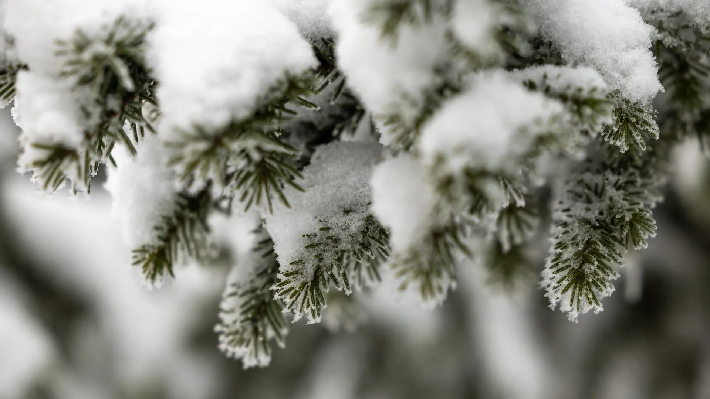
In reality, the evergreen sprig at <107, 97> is 0.050 m wide.
